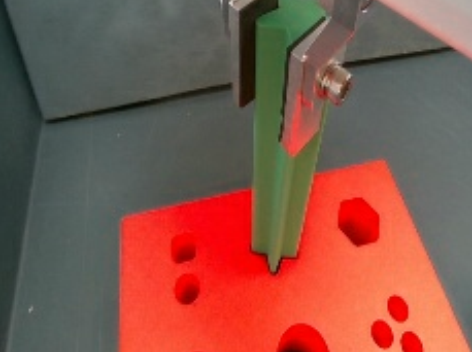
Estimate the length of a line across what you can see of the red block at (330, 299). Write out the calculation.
Actual size ~ 23.1 cm
Opposite edges: (122, 299), (446, 299)
Apparent size = 446 - 122 = 324 px
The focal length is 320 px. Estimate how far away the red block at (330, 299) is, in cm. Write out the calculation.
Distance = focal length * actual size / apparent size = 320 * 23.1 / 324 = 22.8 cm
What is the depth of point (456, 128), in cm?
38.0
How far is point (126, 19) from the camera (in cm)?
36.0
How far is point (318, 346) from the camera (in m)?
0.23
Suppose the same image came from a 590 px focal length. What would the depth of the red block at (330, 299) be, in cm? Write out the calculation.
Distance = focal length * actual size / apparent size = 590 * 23.1 / 324 = 42.1 cm
